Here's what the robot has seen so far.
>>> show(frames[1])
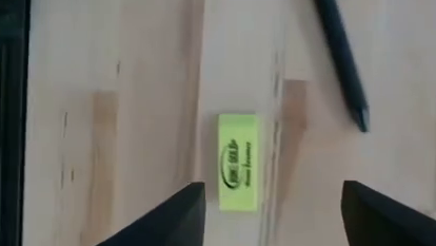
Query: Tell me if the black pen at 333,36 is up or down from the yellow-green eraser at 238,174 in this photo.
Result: up
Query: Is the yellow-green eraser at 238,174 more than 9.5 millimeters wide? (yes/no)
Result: yes
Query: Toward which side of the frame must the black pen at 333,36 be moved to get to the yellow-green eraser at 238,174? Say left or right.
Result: left
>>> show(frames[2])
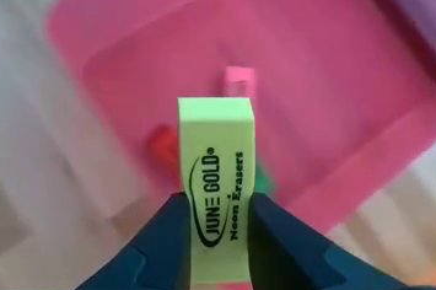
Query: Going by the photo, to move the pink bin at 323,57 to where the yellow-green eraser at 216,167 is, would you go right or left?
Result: left
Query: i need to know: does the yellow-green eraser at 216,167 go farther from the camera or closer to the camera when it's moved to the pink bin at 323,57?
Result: farther
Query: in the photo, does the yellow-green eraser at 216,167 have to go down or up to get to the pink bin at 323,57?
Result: up
